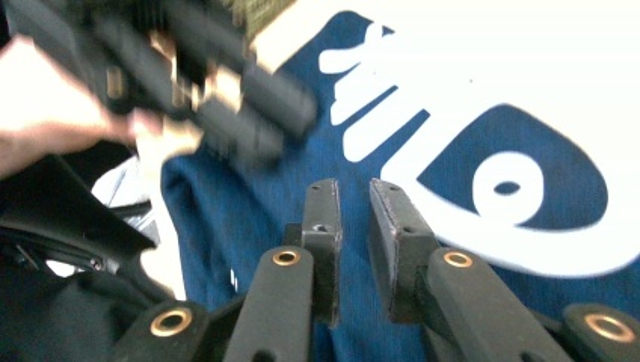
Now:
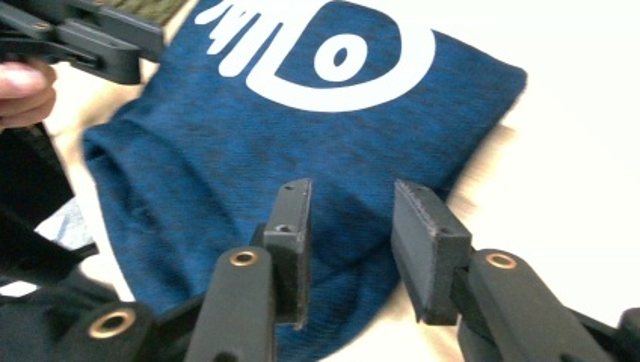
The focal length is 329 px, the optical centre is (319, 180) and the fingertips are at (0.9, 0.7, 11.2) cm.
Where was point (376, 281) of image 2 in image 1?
out of view
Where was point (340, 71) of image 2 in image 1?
[501, 201]
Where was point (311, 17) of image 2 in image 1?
[470, 121]
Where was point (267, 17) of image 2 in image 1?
[406, 95]
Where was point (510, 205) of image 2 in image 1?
out of view
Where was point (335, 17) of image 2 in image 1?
[501, 127]
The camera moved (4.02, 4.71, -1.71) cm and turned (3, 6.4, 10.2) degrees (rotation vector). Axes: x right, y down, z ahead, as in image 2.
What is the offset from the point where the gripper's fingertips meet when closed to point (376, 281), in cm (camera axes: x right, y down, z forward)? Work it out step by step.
Match in image 1: out of view, so can't triangulate
Depth ≈ 11.9 cm
Right of the camera = (x - centre x) × depth / focal length = (376 - 319) × 11.9 / 329 = 2.1 cm
Down from the camera = (y - centre y) × depth / focal length = (281 - 180) × 11.9 / 329 = 3.7 cm
Offset = (right, down, depth) - fingertips = (2.1, 3.7, 11.9) - (0.9, 0.7, 11.2) = (1.2, 3.0, 0.7) cm
Between the fingers? no
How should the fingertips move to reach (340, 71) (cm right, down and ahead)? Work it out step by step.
Match in image 1: (501, 201)
Lens distortion: small
With the camera's turn undone = (501, 201) rotated by (-3, -6.4, -10.2) degrees = (458, 189)
Parallax in x = 458 - 340 = 118 px
Pixels from centre = 458 - 319 = 139 px
Depth = (focal length × move right - pixels from centre × move ahead) / parallax = (329 × 4.02 - 139 × (-1.71)) / 118 = (1322.58 - (-237.69)) / 118 = 1560.27 / 118 = 13.2 cm
Right of the camera = (x - centre x) × depth / focal length = (340 - 319) × 13.2 / 329 = 0.8 cm
Down from the camera = (y - centre y) × depth / focal length = (71 - 180) × 13.2 / 329 = -4.4 cm
Offset = (right, down, depth) - fingertips = (0.8, -4.4, 13.2) - (0.9, 0.7, 11.2) = (-0.1, -5.1, 2.0) cm
Between the fingers? no
